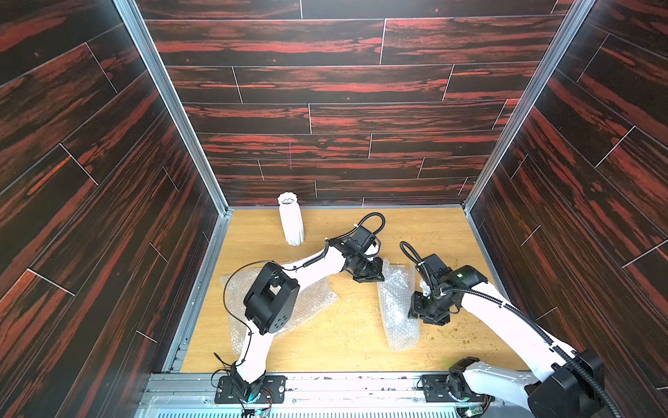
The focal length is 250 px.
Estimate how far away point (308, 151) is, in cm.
100.4
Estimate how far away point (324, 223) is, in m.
1.17
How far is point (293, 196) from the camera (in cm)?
94.1
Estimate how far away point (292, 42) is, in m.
0.73
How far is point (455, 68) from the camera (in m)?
0.79
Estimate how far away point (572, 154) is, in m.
0.71
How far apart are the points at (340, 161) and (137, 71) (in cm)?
70.5
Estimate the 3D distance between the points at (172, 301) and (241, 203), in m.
0.54
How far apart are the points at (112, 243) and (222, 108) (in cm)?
54.9
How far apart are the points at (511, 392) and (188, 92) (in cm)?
120.0
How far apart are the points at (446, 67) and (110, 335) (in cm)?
119.2
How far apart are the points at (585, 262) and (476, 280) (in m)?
0.38
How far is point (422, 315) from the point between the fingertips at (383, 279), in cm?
21.2
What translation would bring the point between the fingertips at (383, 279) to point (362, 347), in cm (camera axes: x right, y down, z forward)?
-8.1, 21.3, -4.8
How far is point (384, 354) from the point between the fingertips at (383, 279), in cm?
23.5
